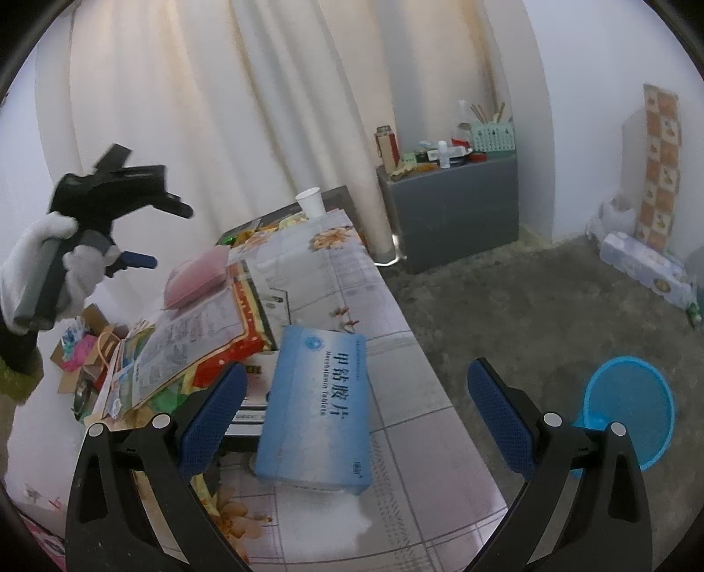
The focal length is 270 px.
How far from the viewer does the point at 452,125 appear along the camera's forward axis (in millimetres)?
998

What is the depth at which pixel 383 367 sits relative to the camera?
0.239 meters

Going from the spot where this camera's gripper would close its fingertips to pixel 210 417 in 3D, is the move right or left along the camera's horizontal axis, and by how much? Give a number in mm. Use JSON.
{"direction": "left", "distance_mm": 50}

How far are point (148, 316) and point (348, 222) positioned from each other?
52.8cm

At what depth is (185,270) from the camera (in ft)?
0.957

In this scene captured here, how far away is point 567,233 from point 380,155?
92.3 centimetres

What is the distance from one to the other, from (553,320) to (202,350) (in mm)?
919

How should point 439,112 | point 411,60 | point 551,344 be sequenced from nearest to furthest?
point 551,344
point 411,60
point 439,112

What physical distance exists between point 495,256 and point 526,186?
1.245 feet

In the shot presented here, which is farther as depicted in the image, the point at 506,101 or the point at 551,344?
the point at 506,101

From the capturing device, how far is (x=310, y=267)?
42.7cm

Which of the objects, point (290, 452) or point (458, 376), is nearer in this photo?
point (290, 452)

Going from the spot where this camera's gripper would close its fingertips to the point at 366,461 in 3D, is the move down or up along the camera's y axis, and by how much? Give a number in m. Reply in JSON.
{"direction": "down", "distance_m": 0.074}

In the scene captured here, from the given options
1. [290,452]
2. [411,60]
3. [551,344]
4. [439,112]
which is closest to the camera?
[290,452]

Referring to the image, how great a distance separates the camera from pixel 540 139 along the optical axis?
2.551 ft

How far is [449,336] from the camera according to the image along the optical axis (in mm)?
814

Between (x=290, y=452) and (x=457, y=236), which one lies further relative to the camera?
(x=457, y=236)

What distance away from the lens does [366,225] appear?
1.106 m

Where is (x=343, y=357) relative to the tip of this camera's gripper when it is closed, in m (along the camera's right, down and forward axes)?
(-0.014, 0.018, 0.085)

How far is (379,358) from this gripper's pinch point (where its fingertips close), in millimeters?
123

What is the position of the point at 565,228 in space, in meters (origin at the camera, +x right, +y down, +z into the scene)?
(0.927, -0.275, 0.944)

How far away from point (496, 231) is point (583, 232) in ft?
1.666

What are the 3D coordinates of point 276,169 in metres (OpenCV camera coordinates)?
(-0.315, -0.456, 0.928)

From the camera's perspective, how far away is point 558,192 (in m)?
0.843

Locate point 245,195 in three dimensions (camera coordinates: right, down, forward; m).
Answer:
(-0.450, -0.371, 0.963)

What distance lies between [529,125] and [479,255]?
626mm

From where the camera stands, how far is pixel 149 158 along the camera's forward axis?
2.423 feet
